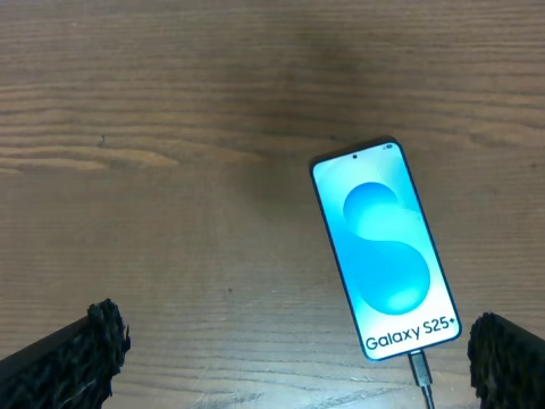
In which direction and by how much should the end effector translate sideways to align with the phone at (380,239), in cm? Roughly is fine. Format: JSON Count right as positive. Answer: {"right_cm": 6}
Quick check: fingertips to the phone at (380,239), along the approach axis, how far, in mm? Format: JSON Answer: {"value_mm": 172}
